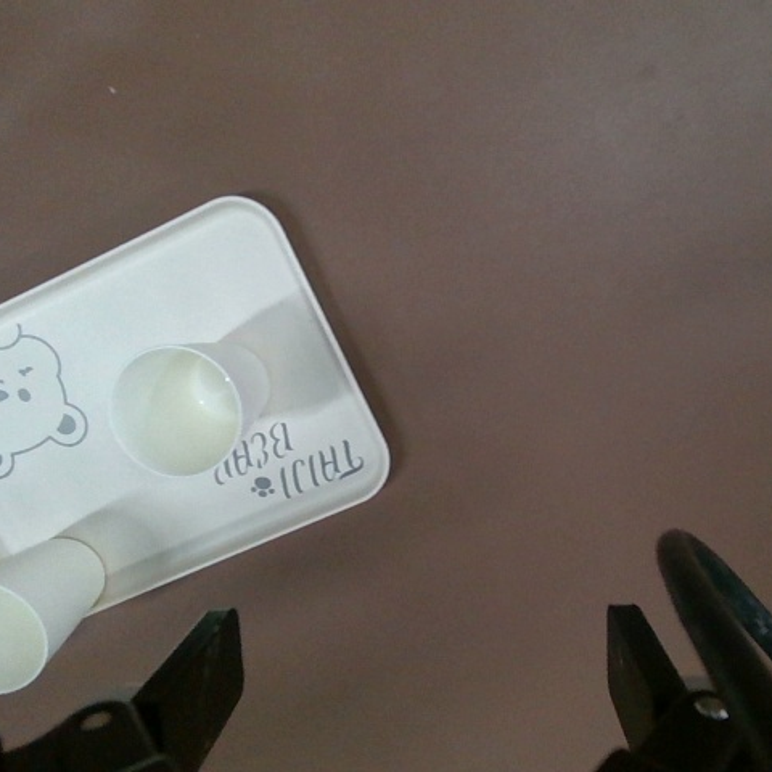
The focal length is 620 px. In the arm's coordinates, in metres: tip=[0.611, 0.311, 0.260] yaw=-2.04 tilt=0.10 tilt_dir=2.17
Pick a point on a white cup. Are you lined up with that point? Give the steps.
White cup: pixel (15, 611)
Spot straight below the gripper: (462, 397)
Gap right in the image ≈ -0.275 m
Gap up in the image ≈ -0.118 m
Image right, in the arm's axes = (cos(yaw), sin(yaw)) = (cos(-2.04), sin(-2.04)) = (-0.452, -0.892)
Image up, in the arm's axes = (-sin(yaw), cos(yaw)) = (0.892, -0.452)
Move = gap right × image right + gap up × image up = -0.275 × (-0.452, -0.892) + (-0.118) × (0.892, -0.452) = (0.019, 0.299) m
New position = tip + move = (0.611, 0.311) + (0.019, 0.299) = (0.630, 0.610) m
Length of the move = √(0.019² + 0.299²) = 0.300 m
Lined up (within 0.02 m)? 0.300 ≥ 0.02, so no
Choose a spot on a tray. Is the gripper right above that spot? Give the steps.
Tray: pixel (36, 465)
Spot straight below the gripper: (462, 397)
Gap right in the image ≈ -0.304 m
Gap up in the image ≈ -0.048 m
Image right, in the arm's axes = (cos(yaw), sin(yaw)) = (cos(-2.04), sin(-2.04)) = (-0.452, -0.892)
Image up, in the arm's axes = (-sin(yaw), cos(yaw)) = (0.892, -0.452)
Move = gap right × image right + gap up × image up = -0.304 × (-0.452, -0.892) + (-0.048) × (0.892, -0.452) = (0.095, 0.293) m
New position = tip + move = (0.611, 0.311) + (0.095, 0.293) = (0.706, 0.604) m
Length of the move = √(0.095² + 0.293²) = 0.308 m
Lined up (within 0.02 m)? 0.308 ≥ 0.02, so no
